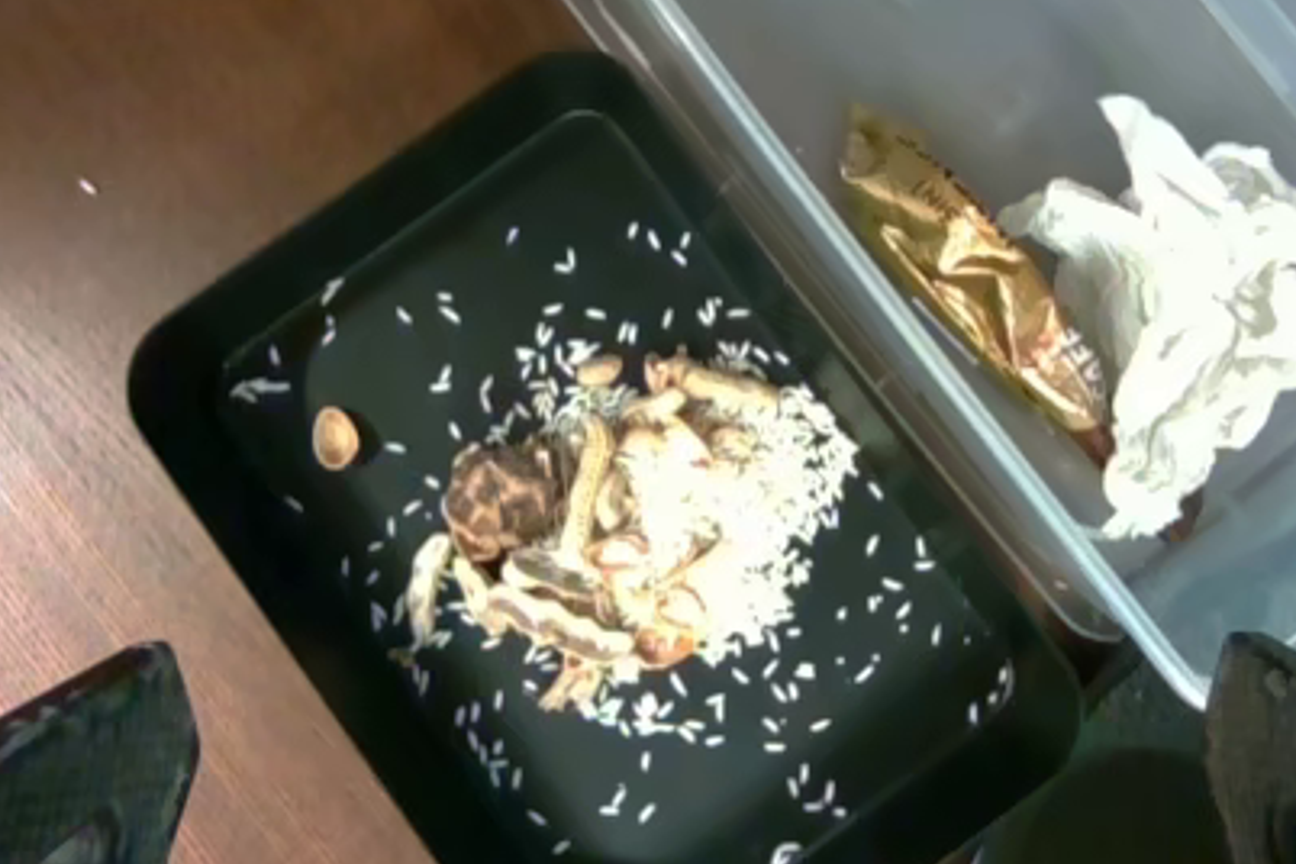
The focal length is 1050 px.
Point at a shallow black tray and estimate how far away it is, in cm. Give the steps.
Pixel: (536, 188)
Opposite edges: (348, 732), (857, 374)
Size in pixels = √((857 − 348)² + (732 − 374)²) = 622 px
Physical size ≈ 20.1 cm
Depth = focal length × physical size ÷ size in pixels = 1050 × 20.1 ÷ 622 = 33.9 cm
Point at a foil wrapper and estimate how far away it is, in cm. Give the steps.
Pixel: (939, 243)
Opposite edges: (848, 145), (1107, 420)
Size in pixels = √((1107 − 848)² + (420 − 145)²) = 378 px
Physical size ≈ 11.7 cm
Depth = focal length × physical size ÷ size in pixels = 1050 × 11.7 ÷ 378 = 32.5 cm
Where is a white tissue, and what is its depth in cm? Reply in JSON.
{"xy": [1217, 317], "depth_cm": 31.2}
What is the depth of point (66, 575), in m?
0.355
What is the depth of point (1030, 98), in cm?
36.2
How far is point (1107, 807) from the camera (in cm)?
34.6
